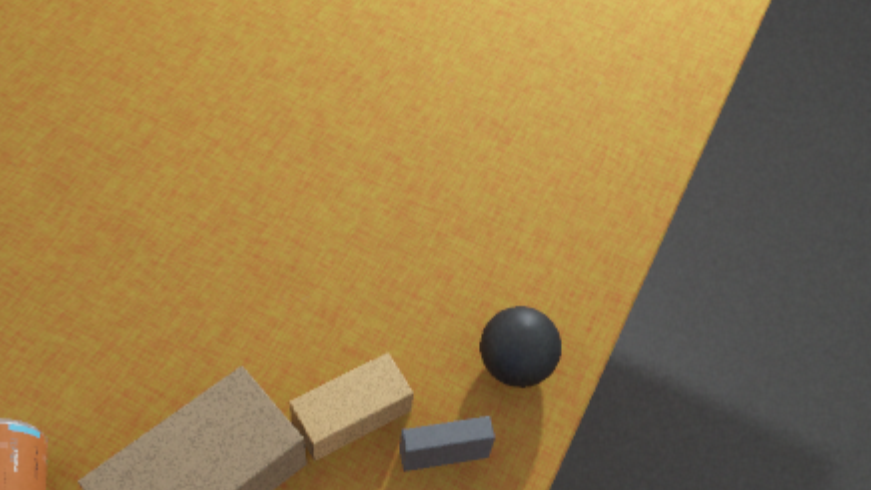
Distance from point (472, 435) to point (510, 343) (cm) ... 6.7
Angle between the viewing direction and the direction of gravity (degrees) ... 34
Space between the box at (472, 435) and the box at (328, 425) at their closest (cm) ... 2.1
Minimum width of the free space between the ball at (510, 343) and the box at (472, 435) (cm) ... 3.3
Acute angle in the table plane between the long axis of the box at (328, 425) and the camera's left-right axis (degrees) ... 31
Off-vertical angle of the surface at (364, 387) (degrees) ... 90
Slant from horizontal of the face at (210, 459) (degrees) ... 0
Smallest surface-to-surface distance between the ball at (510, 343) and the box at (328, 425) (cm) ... 5.6
